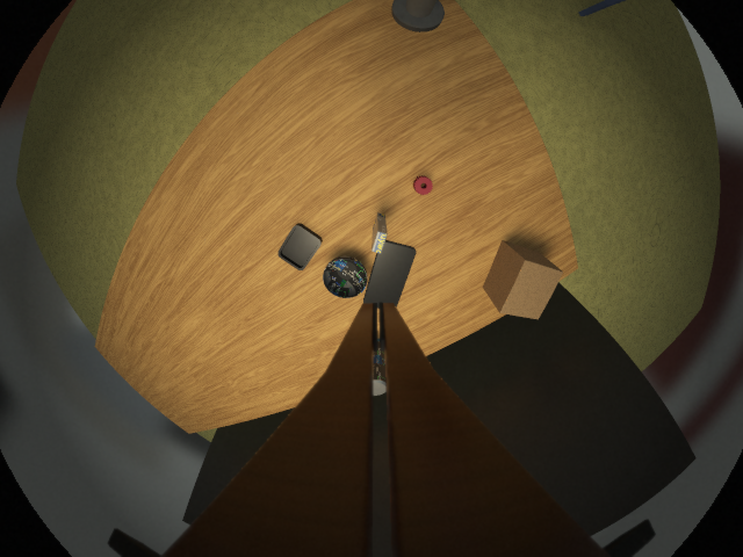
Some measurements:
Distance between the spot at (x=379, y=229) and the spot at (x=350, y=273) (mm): 167
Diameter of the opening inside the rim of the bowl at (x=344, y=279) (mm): 82
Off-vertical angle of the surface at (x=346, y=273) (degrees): 88
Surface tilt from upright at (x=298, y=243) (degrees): 90
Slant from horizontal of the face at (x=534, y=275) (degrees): 0
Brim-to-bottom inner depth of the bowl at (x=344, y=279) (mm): 36
